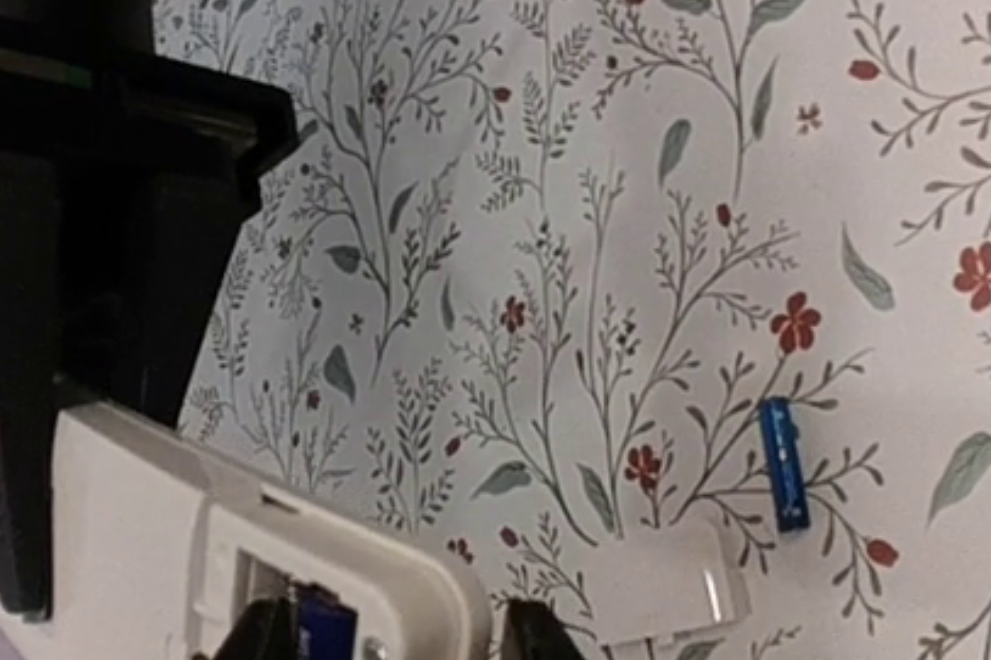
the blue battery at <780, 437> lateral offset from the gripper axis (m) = right: 0.117
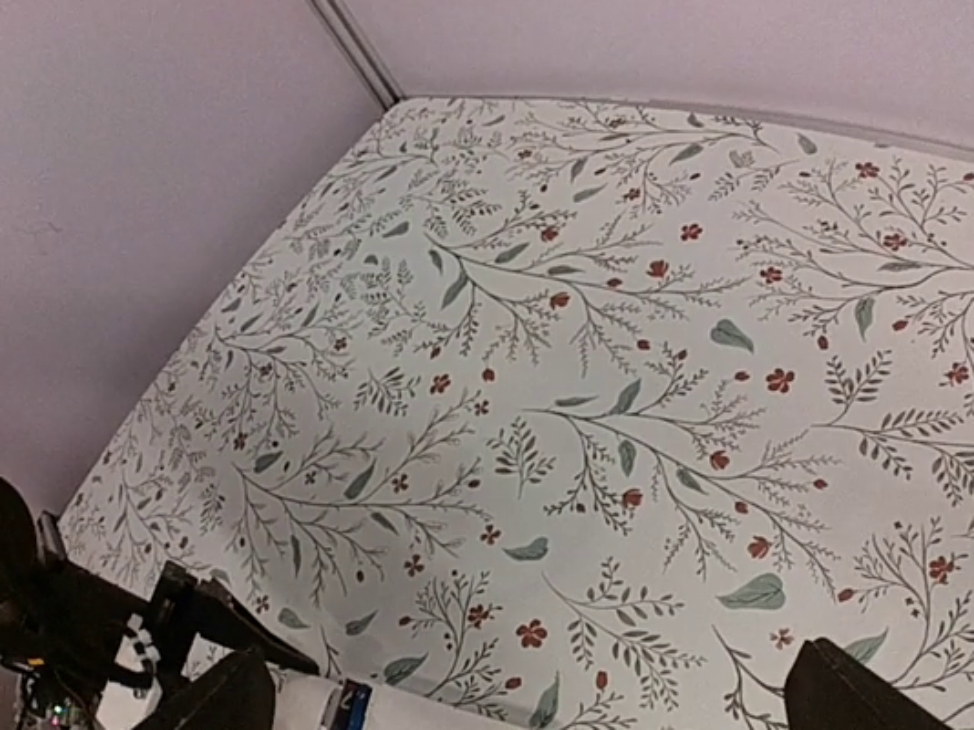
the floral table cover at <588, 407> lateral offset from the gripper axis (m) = right: 0.042
